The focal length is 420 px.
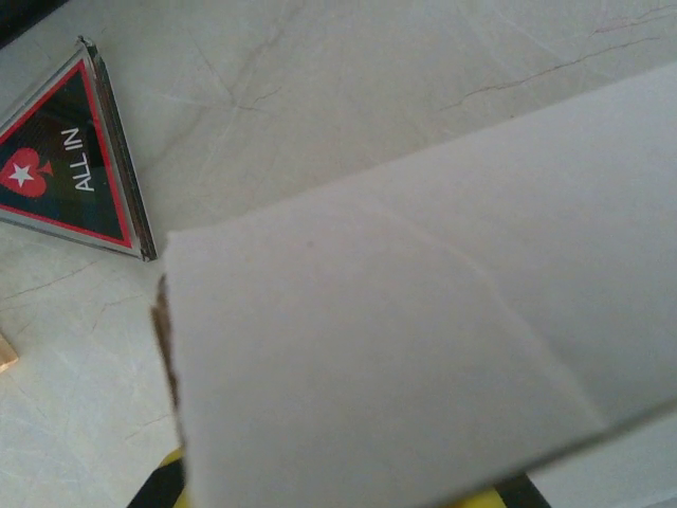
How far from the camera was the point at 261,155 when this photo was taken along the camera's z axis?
134 mm

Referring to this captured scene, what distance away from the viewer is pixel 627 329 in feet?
0.39

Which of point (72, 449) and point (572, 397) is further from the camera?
point (72, 449)

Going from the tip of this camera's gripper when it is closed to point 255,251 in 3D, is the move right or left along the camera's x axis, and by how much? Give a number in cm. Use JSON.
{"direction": "left", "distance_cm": 2.4}

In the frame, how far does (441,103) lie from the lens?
0.438 ft

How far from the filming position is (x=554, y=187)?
128 mm

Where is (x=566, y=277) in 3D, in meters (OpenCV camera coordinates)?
(0.070, 0.007, 0.123)

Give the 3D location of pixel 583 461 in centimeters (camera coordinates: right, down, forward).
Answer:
(8.6, 7.1, 14.1)

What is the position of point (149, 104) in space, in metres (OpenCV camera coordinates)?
(-0.059, -0.048, 0.132)

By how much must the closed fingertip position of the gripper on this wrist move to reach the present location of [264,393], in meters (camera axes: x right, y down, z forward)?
(-0.017, -0.002, 0.008)

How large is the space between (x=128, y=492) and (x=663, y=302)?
0.595ft

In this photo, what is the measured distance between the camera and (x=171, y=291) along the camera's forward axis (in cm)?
12.3

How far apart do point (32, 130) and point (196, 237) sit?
5.8 cm

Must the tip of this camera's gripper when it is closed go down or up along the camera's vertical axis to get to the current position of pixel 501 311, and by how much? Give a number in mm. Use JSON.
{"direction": "up", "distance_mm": 19}

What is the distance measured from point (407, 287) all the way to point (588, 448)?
3.55 inches

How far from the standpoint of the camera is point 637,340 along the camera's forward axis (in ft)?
0.39

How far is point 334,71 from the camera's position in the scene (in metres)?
0.13

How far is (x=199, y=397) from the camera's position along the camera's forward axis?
0.335 ft

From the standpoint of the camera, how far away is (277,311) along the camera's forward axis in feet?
0.37

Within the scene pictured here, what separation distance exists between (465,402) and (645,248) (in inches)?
2.94

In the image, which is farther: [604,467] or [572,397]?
[604,467]

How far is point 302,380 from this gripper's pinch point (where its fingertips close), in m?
0.01

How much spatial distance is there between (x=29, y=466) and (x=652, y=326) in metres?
0.20

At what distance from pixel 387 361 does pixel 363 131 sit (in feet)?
0.24
